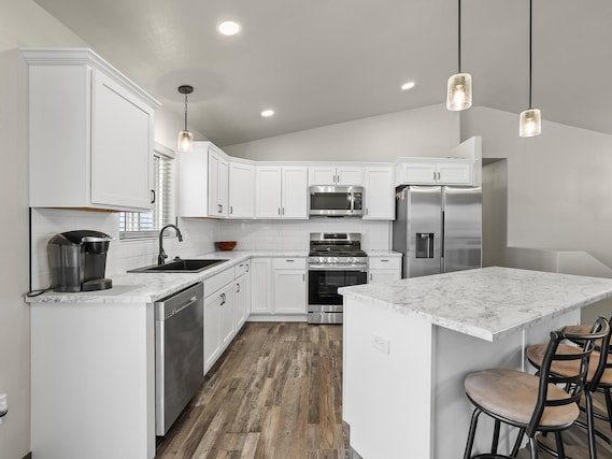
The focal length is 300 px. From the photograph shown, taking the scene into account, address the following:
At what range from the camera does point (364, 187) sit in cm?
437

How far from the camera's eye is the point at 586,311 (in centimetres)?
335

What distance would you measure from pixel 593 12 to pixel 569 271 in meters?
2.87

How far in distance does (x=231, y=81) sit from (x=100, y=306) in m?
2.21

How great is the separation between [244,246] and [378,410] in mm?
3564

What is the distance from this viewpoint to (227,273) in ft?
10.2

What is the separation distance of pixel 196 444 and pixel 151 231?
6.31ft

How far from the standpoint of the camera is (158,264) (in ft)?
9.45

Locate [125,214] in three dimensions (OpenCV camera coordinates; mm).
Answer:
(-1564, -131, 2719)

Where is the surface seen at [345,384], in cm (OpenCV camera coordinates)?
(24, 91, 178)

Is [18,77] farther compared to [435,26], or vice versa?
[435,26]

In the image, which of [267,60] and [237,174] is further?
[237,174]

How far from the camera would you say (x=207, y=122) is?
376 cm

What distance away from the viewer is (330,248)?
458 centimetres

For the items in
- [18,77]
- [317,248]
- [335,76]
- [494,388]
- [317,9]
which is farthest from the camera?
[317,248]

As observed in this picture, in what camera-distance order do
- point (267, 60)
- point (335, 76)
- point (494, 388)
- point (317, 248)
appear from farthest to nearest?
point (317, 248), point (335, 76), point (267, 60), point (494, 388)

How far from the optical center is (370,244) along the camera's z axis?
4712 mm

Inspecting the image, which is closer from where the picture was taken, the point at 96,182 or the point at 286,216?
the point at 96,182

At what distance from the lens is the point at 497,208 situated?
5.32 metres

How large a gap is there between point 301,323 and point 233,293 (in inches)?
47.4

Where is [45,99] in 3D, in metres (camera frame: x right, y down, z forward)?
(-1.37, -0.69, 1.67)

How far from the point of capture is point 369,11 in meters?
2.30

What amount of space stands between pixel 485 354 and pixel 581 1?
2.95 meters
